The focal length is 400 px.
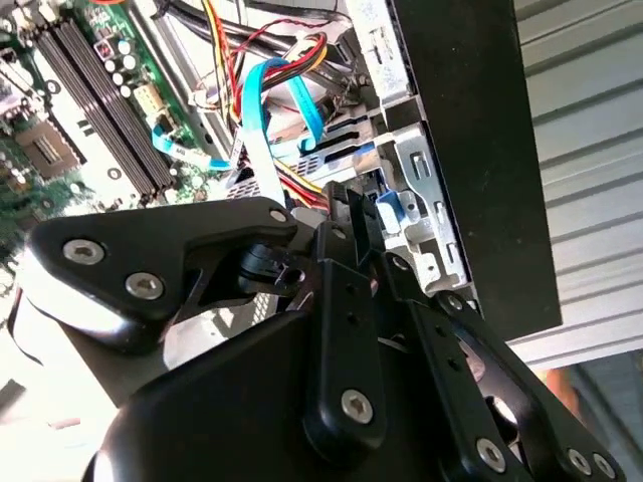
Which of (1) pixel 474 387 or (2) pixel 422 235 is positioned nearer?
(1) pixel 474 387

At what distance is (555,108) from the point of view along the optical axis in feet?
1.004

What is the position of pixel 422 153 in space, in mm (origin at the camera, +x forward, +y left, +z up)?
(154, -40, 33)

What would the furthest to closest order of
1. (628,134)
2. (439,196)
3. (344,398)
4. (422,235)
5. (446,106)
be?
(628,134) → (422,235) → (439,196) → (446,106) → (344,398)

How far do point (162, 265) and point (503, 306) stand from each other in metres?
0.161

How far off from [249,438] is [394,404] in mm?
32

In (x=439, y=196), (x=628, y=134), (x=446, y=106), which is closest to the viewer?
(x=446, y=106)

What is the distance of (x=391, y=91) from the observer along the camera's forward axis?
14.3 cm

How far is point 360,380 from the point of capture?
70 millimetres

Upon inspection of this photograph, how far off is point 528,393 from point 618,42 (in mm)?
303

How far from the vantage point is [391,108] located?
0.146m

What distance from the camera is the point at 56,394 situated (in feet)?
0.230

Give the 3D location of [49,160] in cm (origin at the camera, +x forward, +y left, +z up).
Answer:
(32.1, 22.1, 6.4)

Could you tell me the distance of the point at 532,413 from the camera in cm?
9.2

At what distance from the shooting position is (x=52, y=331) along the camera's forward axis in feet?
0.220

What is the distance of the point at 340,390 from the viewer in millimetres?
66

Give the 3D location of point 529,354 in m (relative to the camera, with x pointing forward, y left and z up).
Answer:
(0.443, -0.236, -0.130)

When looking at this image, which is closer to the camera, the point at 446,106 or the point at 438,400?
the point at 438,400

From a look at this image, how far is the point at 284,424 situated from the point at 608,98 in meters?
0.355

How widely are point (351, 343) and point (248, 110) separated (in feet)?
0.350

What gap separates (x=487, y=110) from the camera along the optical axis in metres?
0.140

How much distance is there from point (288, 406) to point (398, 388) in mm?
27
